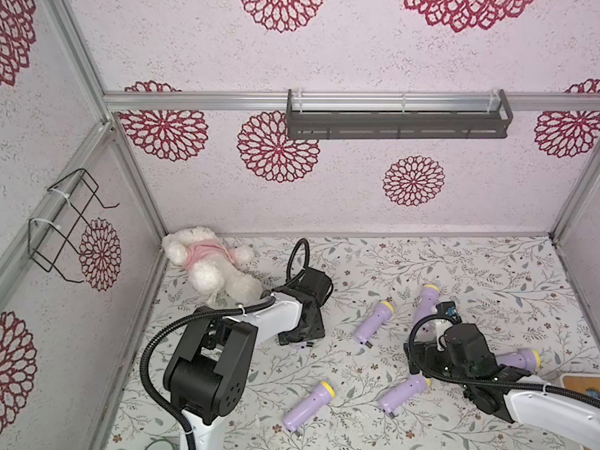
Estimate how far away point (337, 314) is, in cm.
106.1
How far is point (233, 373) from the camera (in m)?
0.539
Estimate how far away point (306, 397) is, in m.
0.895
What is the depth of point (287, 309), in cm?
69.5
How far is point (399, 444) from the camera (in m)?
0.858
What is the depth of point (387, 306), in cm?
102.5
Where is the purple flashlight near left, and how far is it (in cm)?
(324, 393), 88.9 cm
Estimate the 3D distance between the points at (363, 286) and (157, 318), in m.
0.535
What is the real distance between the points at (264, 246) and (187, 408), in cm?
68.8
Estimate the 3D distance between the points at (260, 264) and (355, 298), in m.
0.292
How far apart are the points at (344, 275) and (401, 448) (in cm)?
47.4
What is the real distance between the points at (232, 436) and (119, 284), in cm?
48.6
